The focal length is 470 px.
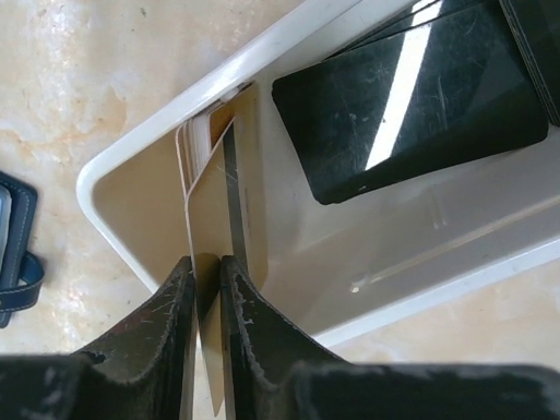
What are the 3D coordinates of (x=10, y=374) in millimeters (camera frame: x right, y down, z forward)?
(-19, 11, 31)

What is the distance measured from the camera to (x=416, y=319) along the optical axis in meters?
0.236

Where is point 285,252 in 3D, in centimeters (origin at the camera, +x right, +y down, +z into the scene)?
(0.2, 1.9, 22.1)

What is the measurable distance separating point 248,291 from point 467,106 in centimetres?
11.5

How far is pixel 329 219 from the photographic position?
0.213m

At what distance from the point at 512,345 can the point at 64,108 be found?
0.771 feet

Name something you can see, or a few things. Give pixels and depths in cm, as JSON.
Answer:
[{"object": "white tray", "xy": [240, 71], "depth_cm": 11.9}, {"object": "tan card", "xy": [223, 218], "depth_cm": 14.6}]

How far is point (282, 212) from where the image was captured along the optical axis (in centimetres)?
21.5

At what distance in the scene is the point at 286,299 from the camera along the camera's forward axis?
0.198 meters

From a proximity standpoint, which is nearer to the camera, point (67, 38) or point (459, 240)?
point (459, 240)

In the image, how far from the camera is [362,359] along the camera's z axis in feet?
0.825

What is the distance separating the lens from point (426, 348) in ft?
0.796

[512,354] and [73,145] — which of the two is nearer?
[73,145]

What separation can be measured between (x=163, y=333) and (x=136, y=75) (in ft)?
0.461

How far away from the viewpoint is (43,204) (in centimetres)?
23.0

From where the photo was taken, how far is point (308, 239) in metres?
0.219

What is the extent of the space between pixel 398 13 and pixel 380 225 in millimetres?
82

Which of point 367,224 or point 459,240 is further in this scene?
point 367,224
